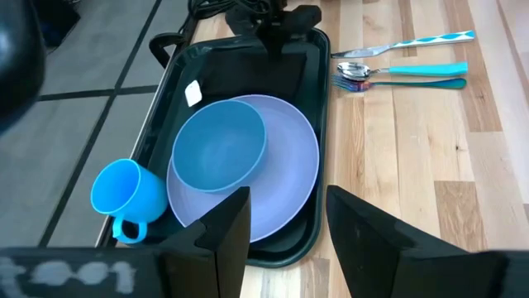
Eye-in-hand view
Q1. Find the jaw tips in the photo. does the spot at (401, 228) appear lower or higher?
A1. lower

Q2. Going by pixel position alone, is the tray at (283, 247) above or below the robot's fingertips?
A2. below

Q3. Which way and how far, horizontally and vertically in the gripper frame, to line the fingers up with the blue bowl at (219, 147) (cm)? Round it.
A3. left: 9 centimeters, down: 9 centimeters

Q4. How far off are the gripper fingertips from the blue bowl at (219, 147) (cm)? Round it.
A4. 36 centimeters

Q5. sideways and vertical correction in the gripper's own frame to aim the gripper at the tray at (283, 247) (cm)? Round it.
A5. right: 1 centimeter, down: 20 centimeters

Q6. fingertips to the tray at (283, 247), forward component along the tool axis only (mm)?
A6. 206 millimeters

